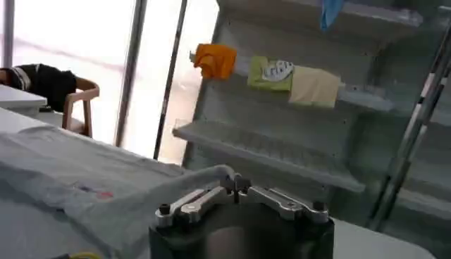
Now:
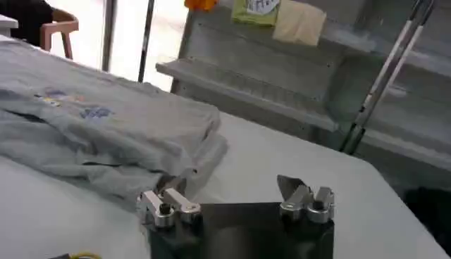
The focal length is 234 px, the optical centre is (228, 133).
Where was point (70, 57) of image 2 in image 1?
[89, 122]
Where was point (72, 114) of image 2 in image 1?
[101, 219]
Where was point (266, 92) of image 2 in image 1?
[284, 152]
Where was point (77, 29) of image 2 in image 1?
[97, 95]
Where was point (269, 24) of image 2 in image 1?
[285, 90]
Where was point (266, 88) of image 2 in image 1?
[283, 147]
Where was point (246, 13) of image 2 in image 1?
[262, 80]
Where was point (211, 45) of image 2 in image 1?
[225, 107]
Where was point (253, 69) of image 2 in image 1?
[268, 128]
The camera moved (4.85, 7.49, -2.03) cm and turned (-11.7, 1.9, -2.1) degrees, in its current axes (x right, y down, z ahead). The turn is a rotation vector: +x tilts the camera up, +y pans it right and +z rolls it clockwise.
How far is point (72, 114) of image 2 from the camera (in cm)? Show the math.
Same point in image 1: (101, 219)
Lens distortion: small
With the camera's turn undone = (101, 219) rotated by (11.7, -1.9, 2.1) degrees = (95, 164)
Shift in y = 164 − 114 = 50 px
Pixels from centre = 164 − 133 = 31 px
Depth = (focal length × move down − pixels from centre × move ahead) / shift = (234 × 7.49 − 31 × (-2.03)) / 50 = (1752.66 − (-62.93)) / 50 = 1815.59 / 50 = 36.3 cm
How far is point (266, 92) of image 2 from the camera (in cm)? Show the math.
Same point in image 1: (284, 152)
Lens distortion: small
With the camera's turn undone = (284, 152) rotated by (11.7, -1.9, 2.1) degrees = (276, 106)
Shift in y = 106 − 92 = 14 px
Pixels from centre = 106 − 133 = -27 px
Depth = (focal length × move down − pixels from centre × move ahead) / shift = (234 × 7.49 − (-27) × (-2.03)) / 14 = (1752.66 − 54.81) / 14 = 1697.85 / 14 = 121.3 cm
